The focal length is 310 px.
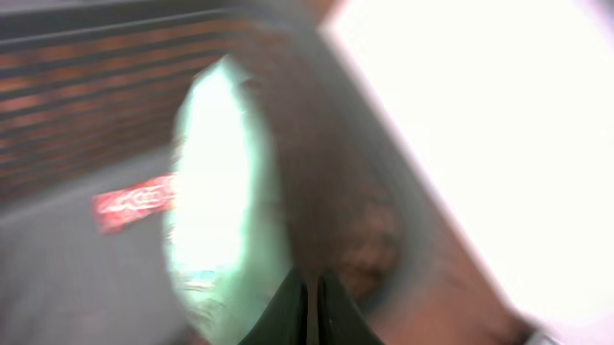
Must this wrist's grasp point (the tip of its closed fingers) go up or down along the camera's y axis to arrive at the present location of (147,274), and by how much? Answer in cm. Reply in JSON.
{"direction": "down", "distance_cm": 9.0}

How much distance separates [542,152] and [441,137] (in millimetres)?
165

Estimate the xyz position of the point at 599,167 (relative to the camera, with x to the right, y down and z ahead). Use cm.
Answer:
(41.6, -0.8, 44.2)

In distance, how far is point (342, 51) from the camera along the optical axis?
27.26 inches

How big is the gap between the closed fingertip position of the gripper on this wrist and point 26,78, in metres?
0.263

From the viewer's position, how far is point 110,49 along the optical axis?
0.804ft

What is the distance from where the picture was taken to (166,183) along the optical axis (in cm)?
41.8

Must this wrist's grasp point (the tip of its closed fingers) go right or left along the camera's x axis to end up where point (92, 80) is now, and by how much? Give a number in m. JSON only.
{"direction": "left", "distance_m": 0.183}

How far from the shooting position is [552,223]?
0.518 meters

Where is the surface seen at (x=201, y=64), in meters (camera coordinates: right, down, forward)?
(-0.113, -0.115, 0.328)

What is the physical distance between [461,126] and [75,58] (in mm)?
563

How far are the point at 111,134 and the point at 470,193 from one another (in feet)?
1.970

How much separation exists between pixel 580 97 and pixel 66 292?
69.0cm

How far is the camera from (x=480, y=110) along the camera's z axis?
0.531 metres

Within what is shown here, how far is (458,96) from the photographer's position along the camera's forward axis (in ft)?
1.801

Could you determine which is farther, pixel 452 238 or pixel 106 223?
pixel 452 238

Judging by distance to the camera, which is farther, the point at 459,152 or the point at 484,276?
the point at 484,276

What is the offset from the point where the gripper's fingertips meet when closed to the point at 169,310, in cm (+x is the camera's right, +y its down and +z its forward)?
(-16.8, 13.2, 27.8)

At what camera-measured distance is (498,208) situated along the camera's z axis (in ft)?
1.890

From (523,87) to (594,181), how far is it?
0.560ft

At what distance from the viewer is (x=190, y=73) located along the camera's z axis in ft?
1.078

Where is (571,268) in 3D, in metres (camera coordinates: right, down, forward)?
(0.447, 0.164, 0.525)

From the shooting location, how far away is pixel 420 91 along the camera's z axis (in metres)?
0.597

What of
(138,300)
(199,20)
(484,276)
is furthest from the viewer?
(484,276)

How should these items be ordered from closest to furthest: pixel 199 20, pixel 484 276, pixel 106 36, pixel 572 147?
pixel 106 36 → pixel 199 20 → pixel 572 147 → pixel 484 276

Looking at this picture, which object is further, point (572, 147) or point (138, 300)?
point (572, 147)

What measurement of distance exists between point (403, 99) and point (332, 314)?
62.3 centimetres
